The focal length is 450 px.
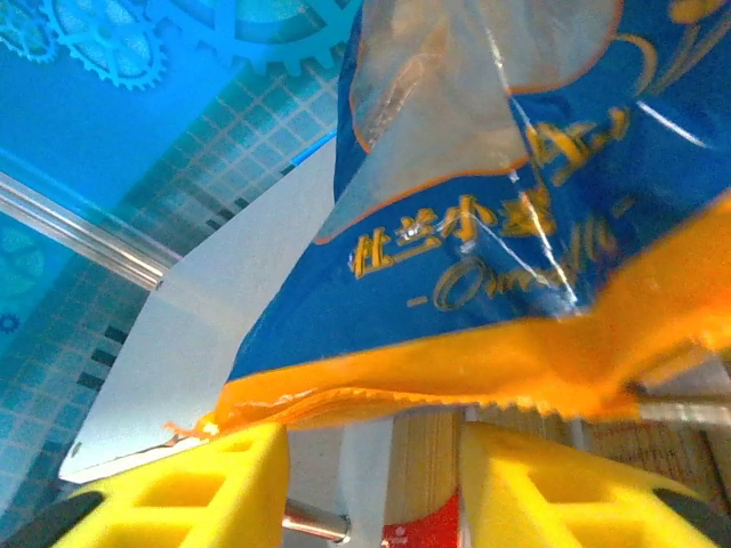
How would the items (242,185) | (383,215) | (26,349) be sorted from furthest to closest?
(26,349) > (242,185) > (383,215)

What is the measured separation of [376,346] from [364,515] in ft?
1.501

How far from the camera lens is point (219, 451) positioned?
76 millimetres

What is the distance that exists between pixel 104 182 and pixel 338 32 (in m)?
0.453

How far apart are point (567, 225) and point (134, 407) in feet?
0.990

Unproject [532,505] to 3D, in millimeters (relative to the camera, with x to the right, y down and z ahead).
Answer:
(22, 30, 59)

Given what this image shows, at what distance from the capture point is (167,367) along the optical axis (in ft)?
0.933

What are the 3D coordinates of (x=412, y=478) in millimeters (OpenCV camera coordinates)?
(43, 189, 420)

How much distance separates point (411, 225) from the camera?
9.0cm

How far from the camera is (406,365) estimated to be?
0.258ft

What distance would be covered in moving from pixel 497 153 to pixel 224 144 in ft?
1.685

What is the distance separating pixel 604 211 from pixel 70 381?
83.2 centimetres

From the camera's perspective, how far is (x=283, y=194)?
1.019ft

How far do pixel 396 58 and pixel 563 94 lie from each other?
0.086 meters

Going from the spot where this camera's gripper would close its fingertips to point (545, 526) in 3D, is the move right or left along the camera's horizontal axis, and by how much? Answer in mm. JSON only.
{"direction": "right", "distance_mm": 20}

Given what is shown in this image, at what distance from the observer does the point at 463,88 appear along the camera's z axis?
0.104 metres

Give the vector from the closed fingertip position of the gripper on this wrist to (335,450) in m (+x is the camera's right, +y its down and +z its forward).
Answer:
(-0.048, 0.217, 0.559)

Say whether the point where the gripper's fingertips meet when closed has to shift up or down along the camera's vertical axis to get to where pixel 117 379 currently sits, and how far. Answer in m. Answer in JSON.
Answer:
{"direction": "down", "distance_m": 0.048}

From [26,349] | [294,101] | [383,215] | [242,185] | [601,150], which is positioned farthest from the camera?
[26,349]

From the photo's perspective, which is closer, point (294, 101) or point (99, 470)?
point (99, 470)

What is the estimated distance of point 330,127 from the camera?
48.1cm

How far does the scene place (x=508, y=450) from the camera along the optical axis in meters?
0.075

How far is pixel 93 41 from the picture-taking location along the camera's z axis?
0.457 m

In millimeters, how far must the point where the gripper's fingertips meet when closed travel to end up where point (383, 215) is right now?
48

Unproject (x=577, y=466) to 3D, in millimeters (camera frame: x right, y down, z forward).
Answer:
(33, 30, 70)

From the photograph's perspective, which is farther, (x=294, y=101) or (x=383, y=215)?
(x=294, y=101)

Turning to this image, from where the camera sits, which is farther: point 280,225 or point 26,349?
point 26,349
